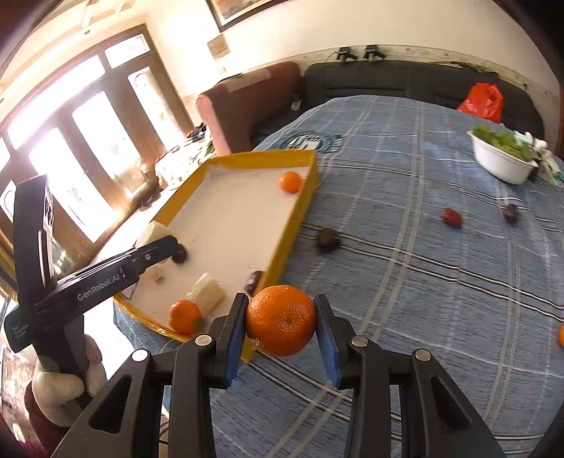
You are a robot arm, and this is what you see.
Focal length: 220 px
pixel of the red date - (x=452, y=217)
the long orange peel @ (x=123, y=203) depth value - not visible
